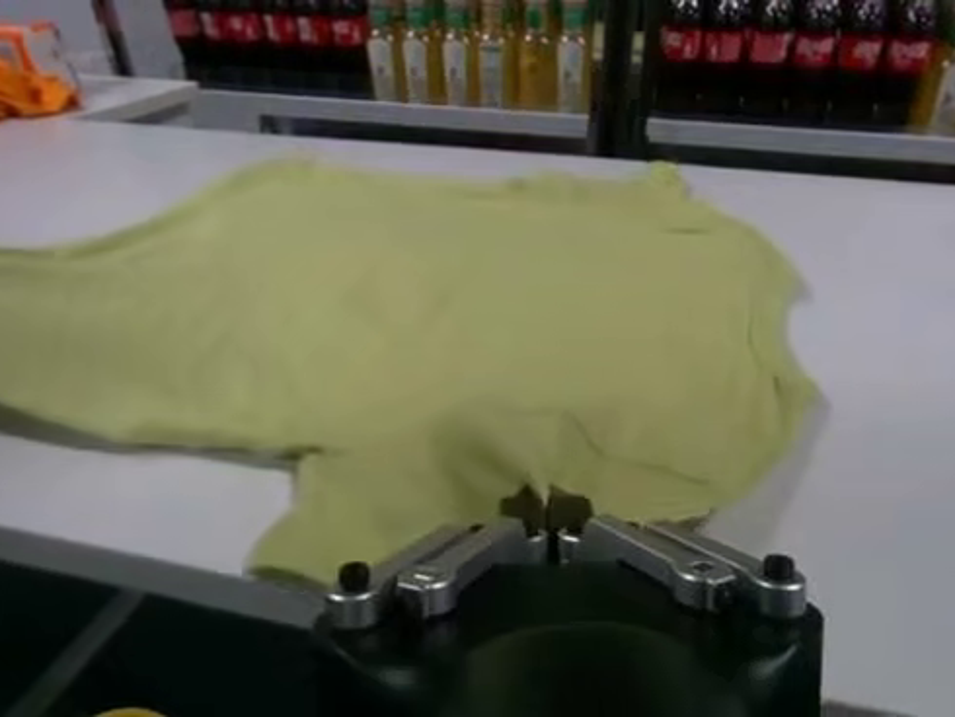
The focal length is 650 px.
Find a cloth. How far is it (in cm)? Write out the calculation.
Position in the image: (443, 312)
Endpoints: (39, 418), (801, 284)
Size in the image = √((801 - 39)² + (418 - 284)²) = 774 px
Actual size ≈ 46.8 cm
Distance = focal length × actual size / size in the image = 650 × 46.8 / 774 = 39.3 cm
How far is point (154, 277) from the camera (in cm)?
43.0
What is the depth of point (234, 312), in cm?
39.9
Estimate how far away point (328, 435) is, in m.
0.31
